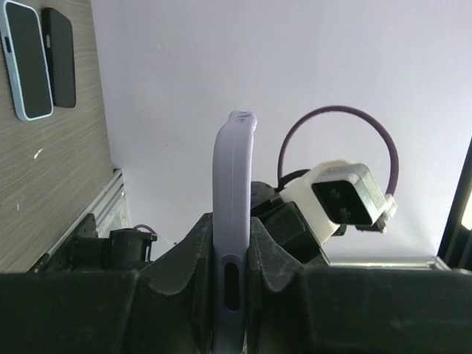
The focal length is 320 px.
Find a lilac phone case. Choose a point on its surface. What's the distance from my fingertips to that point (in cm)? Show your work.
Where the fingertips would meet: at (226, 217), depth ≈ 14.9 cm
Lilac phone case: at (231, 184), depth ≈ 9.9 cm
Ahead = object depth - fingertip depth = 9.9 - 14.9 = -5.0 cm
Right of the fingertips ≈ 0.3 cm
Down from the fingertips ≈ -1.6 cm
Distance = √(ahead² + right² + down²) = √((-5.0)² + 0.3² + (-1.6)²) = 5.3 cm
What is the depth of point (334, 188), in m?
0.239
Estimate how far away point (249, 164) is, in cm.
10.0
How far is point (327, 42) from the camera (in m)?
0.727
